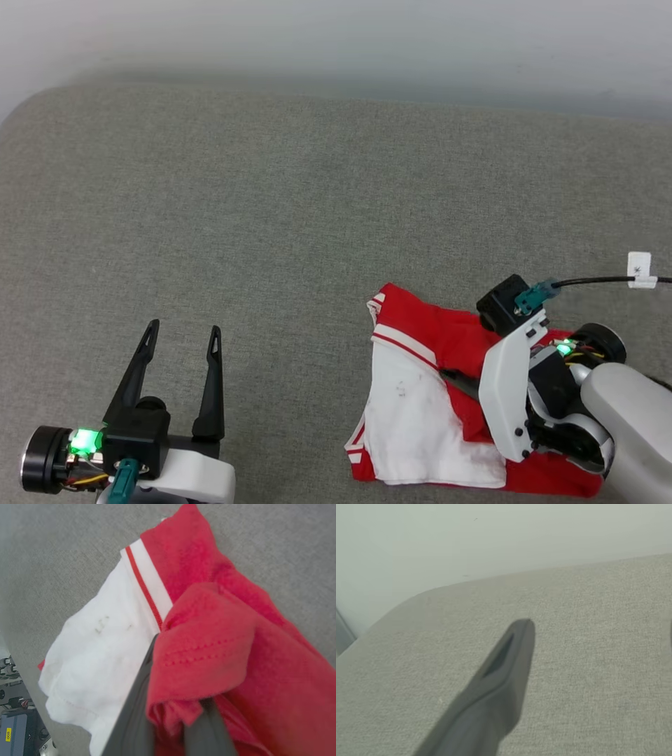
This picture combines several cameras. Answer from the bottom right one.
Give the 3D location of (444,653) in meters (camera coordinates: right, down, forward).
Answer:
(-0.054, 0.023, 0.379)

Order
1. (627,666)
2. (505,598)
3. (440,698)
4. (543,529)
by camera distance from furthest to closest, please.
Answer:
1. (543,529)
2. (505,598)
3. (440,698)
4. (627,666)

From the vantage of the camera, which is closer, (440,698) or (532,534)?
(440,698)

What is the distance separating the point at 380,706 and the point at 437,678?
0.050 metres

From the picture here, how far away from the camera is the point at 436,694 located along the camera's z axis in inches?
12.84

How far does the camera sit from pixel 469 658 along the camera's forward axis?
0.355 metres

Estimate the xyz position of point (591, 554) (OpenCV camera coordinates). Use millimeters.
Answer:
(159, -141, 630)

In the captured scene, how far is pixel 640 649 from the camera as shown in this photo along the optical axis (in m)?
0.272

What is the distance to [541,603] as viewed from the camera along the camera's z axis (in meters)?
0.400

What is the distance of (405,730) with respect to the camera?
30.6cm

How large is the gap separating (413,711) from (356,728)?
51 mm

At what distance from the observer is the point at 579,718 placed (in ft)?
0.794

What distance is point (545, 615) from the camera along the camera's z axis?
0.370 metres

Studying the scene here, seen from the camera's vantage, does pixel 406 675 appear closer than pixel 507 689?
No

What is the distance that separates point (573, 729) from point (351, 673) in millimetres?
274

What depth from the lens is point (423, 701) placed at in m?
0.328

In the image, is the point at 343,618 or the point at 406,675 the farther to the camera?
the point at 343,618

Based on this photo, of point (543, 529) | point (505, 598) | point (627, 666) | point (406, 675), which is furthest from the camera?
point (543, 529)

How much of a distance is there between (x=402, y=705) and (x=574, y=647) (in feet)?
0.503

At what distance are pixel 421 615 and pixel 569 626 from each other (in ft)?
0.734

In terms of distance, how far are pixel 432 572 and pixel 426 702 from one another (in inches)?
19.70

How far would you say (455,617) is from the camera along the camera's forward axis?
44.5 centimetres

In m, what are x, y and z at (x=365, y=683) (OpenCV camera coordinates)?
(-0.128, 0.050, 0.392)
